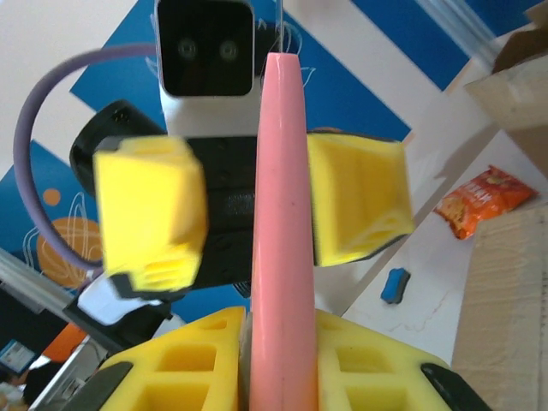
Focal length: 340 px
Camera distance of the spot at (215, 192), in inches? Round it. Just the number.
6
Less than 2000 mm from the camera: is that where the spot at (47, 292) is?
yep
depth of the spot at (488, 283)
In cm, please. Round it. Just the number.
30
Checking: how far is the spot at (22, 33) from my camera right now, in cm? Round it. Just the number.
64
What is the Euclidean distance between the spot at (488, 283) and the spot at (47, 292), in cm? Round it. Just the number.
85
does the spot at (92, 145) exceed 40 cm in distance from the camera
nope
